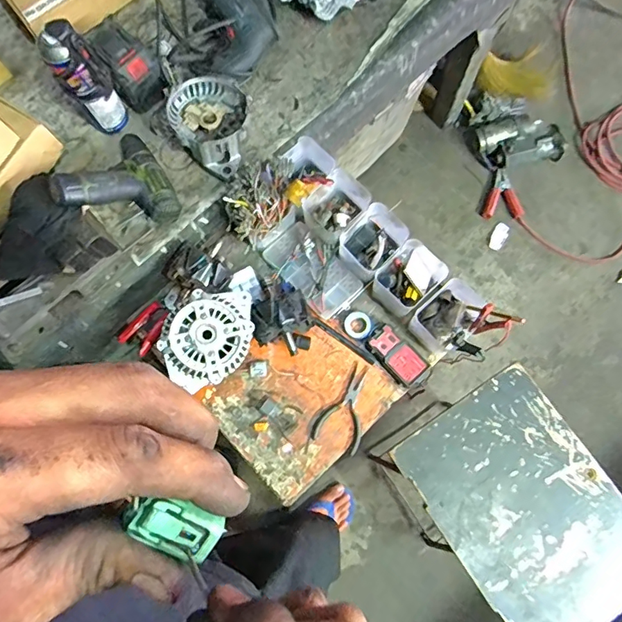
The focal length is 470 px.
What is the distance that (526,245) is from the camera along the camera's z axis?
1439 millimetres

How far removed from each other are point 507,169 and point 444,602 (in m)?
1.24

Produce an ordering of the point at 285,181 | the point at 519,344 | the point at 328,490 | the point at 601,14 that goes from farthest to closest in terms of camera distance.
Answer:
the point at 601,14 > the point at 519,344 > the point at 328,490 > the point at 285,181

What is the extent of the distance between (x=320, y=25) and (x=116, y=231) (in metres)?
0.57

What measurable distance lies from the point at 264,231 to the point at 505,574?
68.0 centimetres

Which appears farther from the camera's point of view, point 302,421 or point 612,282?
point 612,282

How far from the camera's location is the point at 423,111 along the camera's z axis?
1.48m

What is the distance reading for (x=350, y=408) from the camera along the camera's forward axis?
83.0 centimetres

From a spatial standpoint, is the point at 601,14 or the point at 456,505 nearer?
the point at 456,505

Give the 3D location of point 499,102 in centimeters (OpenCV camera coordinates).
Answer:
(57.2, -63.4, 142.5)

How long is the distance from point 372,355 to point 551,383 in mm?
804

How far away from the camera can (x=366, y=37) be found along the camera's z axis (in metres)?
0.91

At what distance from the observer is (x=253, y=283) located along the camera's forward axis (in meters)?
0.88

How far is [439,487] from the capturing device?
0.78m

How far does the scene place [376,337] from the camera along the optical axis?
83.3cm

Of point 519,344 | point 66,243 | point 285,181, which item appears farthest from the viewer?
point 519,344

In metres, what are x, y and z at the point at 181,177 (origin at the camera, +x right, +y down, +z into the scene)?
(-0.236, -0.242, 0.845)

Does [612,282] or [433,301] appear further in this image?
[612,282]

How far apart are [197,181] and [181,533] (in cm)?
77.1

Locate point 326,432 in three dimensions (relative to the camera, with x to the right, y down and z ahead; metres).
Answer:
(0.028, 0.213, 0.826)

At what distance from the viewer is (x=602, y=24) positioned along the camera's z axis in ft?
5.31

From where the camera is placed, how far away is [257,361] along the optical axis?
33.14 inches

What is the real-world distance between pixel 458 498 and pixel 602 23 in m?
1.72
